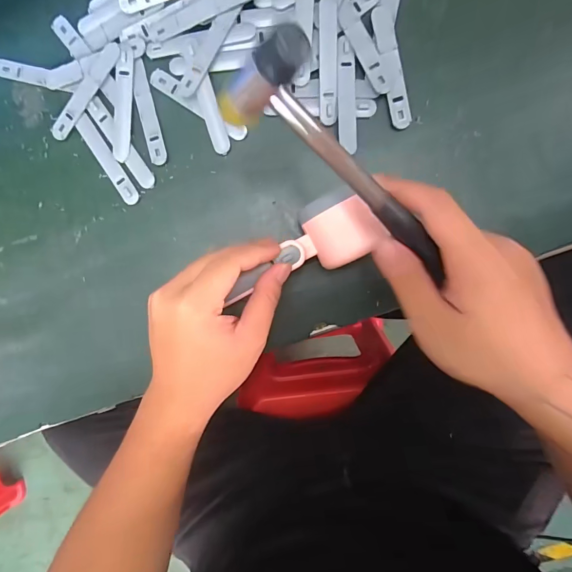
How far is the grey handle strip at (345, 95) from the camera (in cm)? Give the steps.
Edges: (344, 36), (347, 151)
Actual size ≈ 9.4 cm
Apparent size = √((347 − 344)² + (151 − 36)²) = 115 px
Focal length ≈ 380 px
Depth = focal length × actual size ÷ apparent size = 380 × 9.4 ÷ 115 = 31.1 cm
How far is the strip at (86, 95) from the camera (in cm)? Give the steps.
Edges: (116, 43), (53, 137)
Actual size ≈ 10.1 cm
Apparent size = √((116 − 53)² + (137 − 43)²) = 113 px
Depth = focal length × actual size ÷ apparent size = 380 × 10.1 ÷ 113 = 34.0 cm
